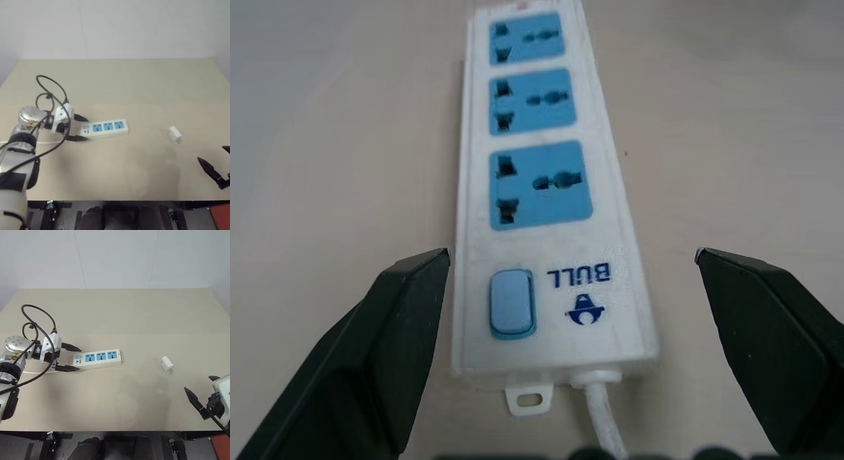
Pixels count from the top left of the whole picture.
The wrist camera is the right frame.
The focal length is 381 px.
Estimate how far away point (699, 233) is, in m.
0.150
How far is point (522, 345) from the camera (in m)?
0.110
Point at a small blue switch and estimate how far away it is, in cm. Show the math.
Pixel: (513, 303)
Edge pixels: (509, 270), (513, 338)
Apparent size = sqrt((513 - 509)^2 + (338 - 270)^2) = 68 px
Real size ≈ 2.0 cm
Distance from the camera = focal length * real size / apparent size = 381 * 2.0 / 68 = 11.2 cm
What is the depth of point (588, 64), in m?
0.161
